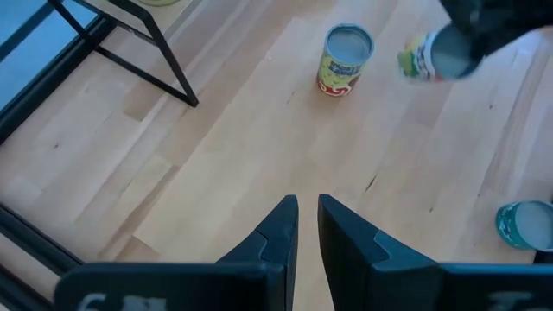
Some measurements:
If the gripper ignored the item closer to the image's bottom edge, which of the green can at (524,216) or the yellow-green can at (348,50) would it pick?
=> the yellow-green can
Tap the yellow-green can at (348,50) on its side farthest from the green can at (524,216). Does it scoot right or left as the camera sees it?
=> right
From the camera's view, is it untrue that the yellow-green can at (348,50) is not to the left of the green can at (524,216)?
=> yes
